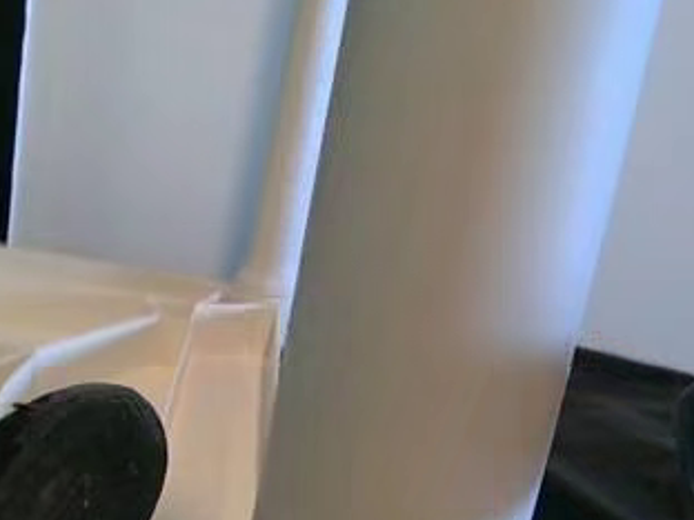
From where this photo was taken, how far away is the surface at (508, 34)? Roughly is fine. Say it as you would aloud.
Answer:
three inches
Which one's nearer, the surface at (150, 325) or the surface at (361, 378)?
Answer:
the surface at (361, 378)
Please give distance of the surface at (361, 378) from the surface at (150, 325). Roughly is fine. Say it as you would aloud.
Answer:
eighteen inches
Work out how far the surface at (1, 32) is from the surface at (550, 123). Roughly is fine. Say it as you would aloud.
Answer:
twenty-eight inches
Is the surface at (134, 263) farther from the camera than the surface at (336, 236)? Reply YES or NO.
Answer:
YES
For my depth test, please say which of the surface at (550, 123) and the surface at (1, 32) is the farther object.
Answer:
the surface at (1, 32)
